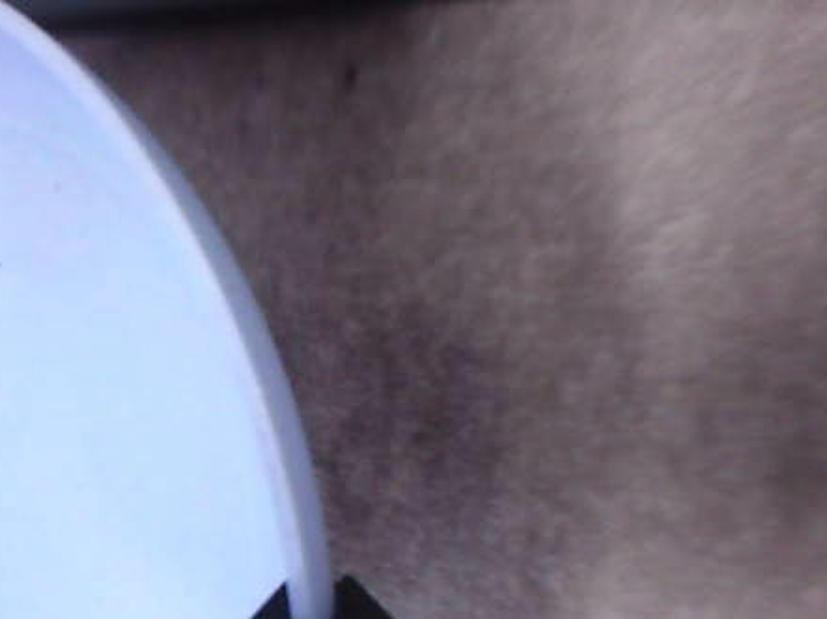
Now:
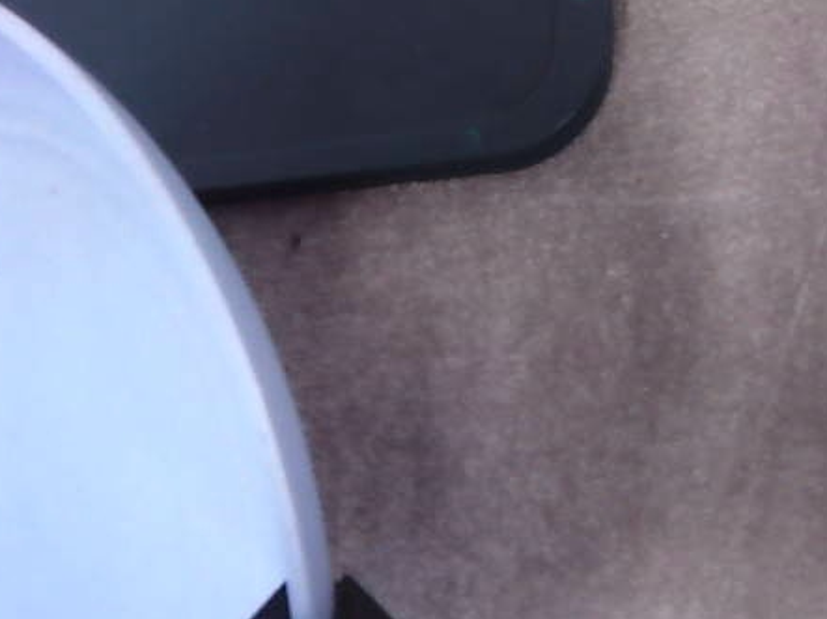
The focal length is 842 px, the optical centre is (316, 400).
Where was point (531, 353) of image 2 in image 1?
[670, 245]
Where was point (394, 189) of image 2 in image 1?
[491, 3]
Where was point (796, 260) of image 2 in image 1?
out of view
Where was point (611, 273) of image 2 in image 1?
[800, 133]
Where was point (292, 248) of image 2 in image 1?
[345, 85]
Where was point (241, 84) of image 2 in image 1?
out of view
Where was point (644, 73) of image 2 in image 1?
out of view
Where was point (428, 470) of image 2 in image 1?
[512, 394]
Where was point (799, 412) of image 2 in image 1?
out of view
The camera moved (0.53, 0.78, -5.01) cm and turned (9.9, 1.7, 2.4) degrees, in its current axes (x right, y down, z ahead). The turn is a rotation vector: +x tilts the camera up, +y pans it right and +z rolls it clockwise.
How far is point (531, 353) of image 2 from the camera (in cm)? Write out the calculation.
Same point in image 1: (670, 245)
Lens distortion: small
With the camera's turn undone = (670, 245) rotated by (-9.9, -1.7, -2.4) degrees = (631, 379)
Disparity in x = 631 - 531 = 100 px
Pixels from centre = 631 - 316 = 315 px
Depth = (focal length * move right - pixels from centre * move ahead) / disparity = (842 * 0.53 - 315 * (-5.01)) / 100 = (446.26 - (-1578.15)) / 100 = 2024.41 / 100 = 20.2 cm
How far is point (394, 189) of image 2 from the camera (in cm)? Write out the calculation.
Same point in image 1: (491, 3)
Lens distortion: small
With the camera's turn undone = (491, 3) rotated by (-9.9, -1.7, -2.4) degrees = (442, 165)
Disparity in x = 442 - 394 = 48 px
Pixels from centre = 442 - 316 = 126 px
Depth = (focal length * move right - pixels from centre * move ahead) / disparity = (842 * 0.53 - 126 * (-5.01)) / 48 = (446.26 - (-631.26)) / 48 = 1077.52 / 48 = 22.4 cm
